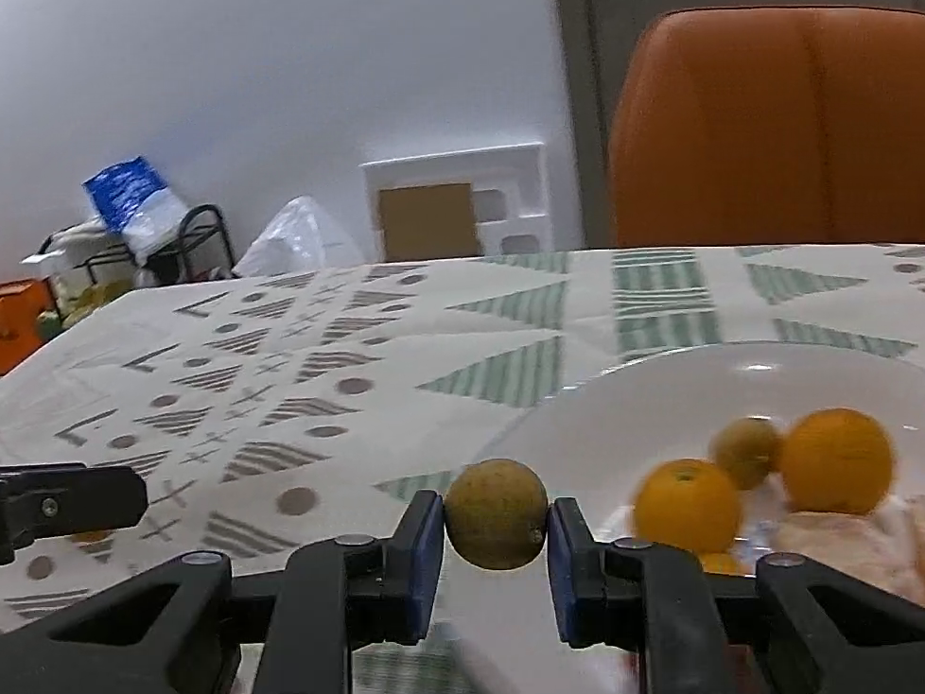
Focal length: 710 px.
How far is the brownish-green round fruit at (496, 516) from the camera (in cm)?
13.4
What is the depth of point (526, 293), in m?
0.444
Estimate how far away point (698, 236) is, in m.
0.644
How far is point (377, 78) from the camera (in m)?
1.652
